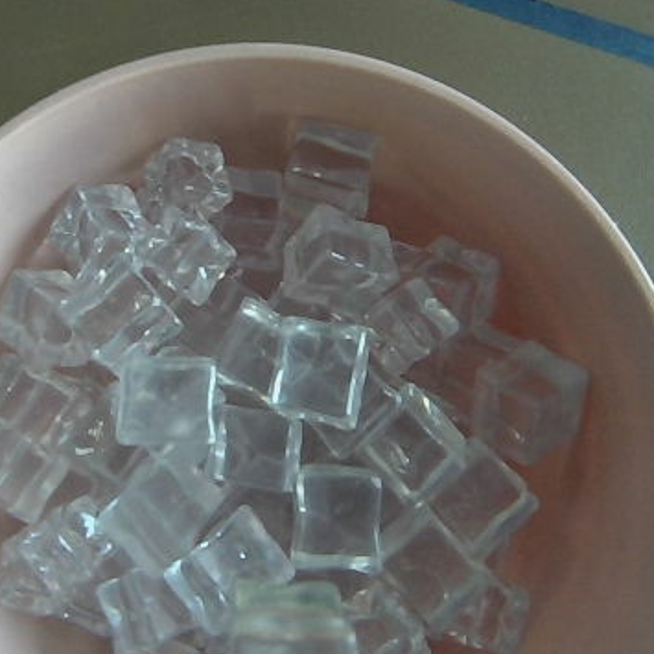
1. Distance between the ice at (338, 500) and the large pink bowl at (607, 560) please
[A] 3.4 cm
[B] 6.8 cm
[C] 13.5 cm
B
2. How wide is the ice at (338, 500), for grasping purposes?
[A] 2.3 cm
[B] 4.5 cm
[C] 1.1 cm
[D] 8.8 cm
A
3. Could you estimate how far the large pink bowl is from the camera?
[A] 13.6 cm
[B] 34.0 cm
[C] 53.7 cm
[D] 21.5 cm
D
